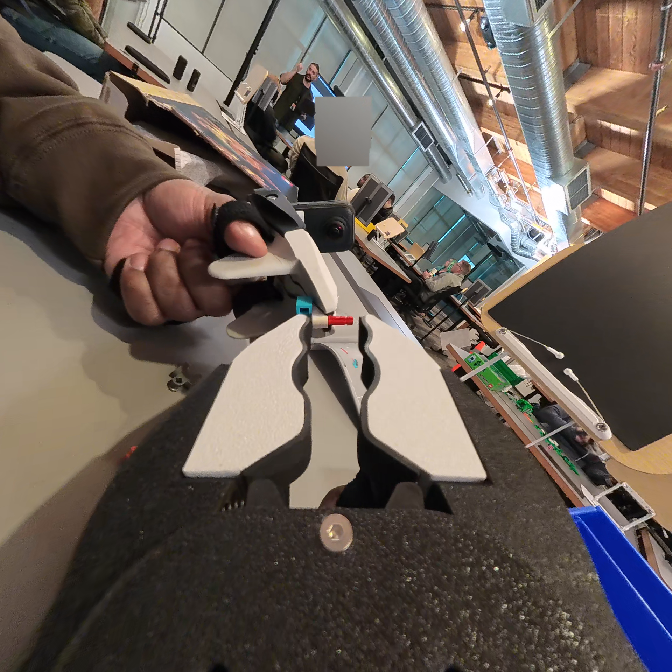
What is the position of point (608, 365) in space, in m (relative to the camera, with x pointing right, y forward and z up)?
(0.411, 0.425, -0.045)

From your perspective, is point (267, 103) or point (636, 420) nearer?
point (636, 420)

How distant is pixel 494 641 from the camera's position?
1.55 inches

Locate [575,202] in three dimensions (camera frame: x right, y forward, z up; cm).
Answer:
(321.2, 377.5, 178.3)

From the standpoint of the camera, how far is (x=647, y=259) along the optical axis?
1.515 feet

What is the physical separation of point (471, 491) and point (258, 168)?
584 millimetres

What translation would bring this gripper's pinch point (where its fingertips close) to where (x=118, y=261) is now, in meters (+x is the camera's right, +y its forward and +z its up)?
(-0.144, 0.042, 0.041)

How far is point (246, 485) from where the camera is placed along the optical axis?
0.063 meters

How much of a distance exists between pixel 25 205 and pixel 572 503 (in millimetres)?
1962

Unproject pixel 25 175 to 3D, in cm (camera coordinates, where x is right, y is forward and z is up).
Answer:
(-19.6, 17.8, 10.1)

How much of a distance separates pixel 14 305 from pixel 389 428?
22.2cm

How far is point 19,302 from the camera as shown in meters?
0.165

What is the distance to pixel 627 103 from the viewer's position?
9.094 feet

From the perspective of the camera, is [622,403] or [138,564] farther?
[622,403]

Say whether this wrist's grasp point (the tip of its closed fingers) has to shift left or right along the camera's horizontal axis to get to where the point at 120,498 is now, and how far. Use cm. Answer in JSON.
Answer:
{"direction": "left", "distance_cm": 4.4}

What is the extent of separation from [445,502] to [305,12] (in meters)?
7.479

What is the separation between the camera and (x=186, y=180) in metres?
0.196

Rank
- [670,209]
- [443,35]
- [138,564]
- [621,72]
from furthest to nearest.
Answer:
1. [443,35]
2. [621,72]
3. [670,209]
4. [138,564]

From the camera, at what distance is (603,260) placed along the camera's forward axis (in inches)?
19.20

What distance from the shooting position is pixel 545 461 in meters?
1.324

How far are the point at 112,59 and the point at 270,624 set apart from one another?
2.076 metres

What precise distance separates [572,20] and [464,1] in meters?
1.367

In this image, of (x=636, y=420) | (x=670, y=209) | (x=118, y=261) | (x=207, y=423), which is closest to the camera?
(x=207, y=423)

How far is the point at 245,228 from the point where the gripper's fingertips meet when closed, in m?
0.072

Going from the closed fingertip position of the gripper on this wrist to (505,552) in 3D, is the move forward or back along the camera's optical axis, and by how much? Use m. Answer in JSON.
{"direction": "back", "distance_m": 0.096}

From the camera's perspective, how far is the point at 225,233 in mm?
157

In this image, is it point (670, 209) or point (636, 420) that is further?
point (670, 209)
